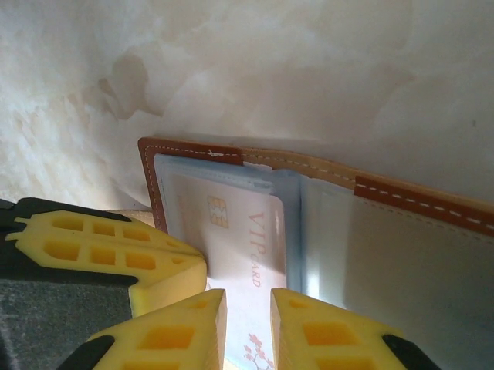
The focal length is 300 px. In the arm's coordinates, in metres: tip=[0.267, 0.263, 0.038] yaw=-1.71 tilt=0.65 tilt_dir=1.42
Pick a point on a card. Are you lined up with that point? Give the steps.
Card: at (247, 231)
Where the gripper would land, going straight down: (272, 279)
Gap right in the picture ≈ -0.011 m
Gap up in the picture ≈ 0.015 m
Picture right, in the arm's axes = (cos(yaw), sin(yaw)) = (cos(-1.71), sin(-1.71)) = (-0.139, -0.990)
Picture up, in the arm's axes = (-sin(yaw), cos(yaw)) = (0.990, -0.139)
Move = gap right * picture right + gap up * picture up = -0.011 * (-0.139, -0.990) + 0.015 * (0.990, -0.139) = (0.016, 0.009) m
New position = tip + move = (0.267, 0.263) + (0.016, 0.009) = (0.283, 0.272) m
Distance to move = sqrt(0.016^2 + 0.009^2) = 0.018 m
Lined up (within 0.02 m)? 0.018 < 0.02, so yes
